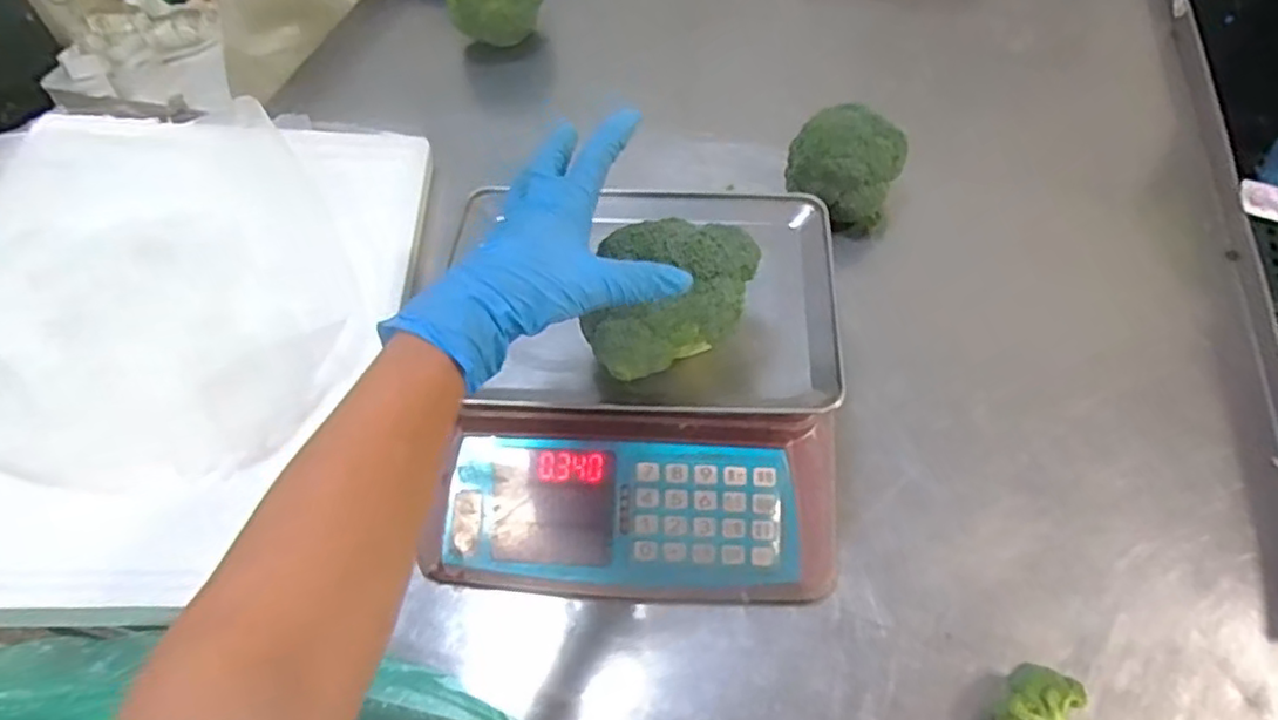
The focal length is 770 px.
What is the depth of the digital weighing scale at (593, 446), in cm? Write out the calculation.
Opposite edges: (420, 550), (838, 550)
Physical span ≈ 35.5 cm
Span in pixels = 838 − 420 = 418 px
Depth = focal length × physical span ÷ span in pixels = 770 × 35.5 ÷ 418 = 65.4 cm
